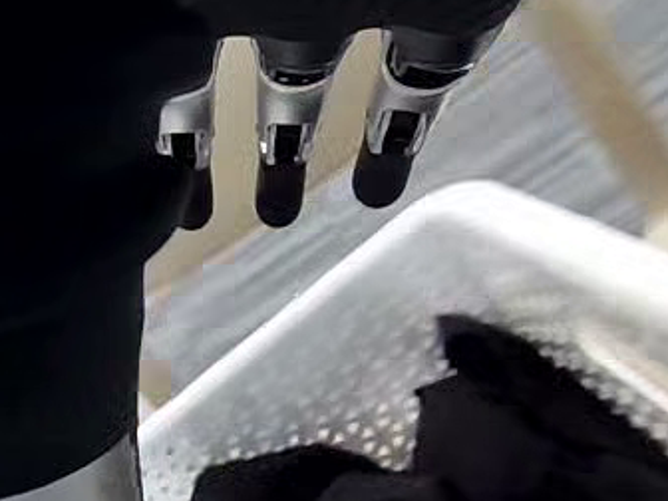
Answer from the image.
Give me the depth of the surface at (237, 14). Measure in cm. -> Roughly 7.4 cm
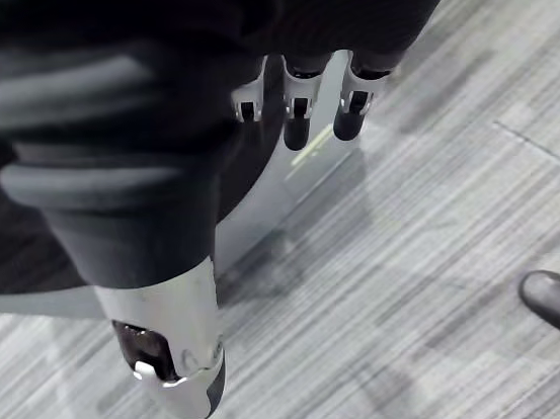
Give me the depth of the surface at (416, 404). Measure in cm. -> Roughly 48.2 cm
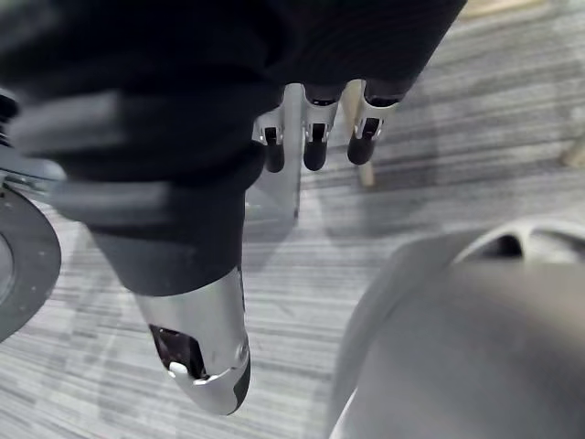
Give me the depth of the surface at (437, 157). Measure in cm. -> Roughly 60.1 cm
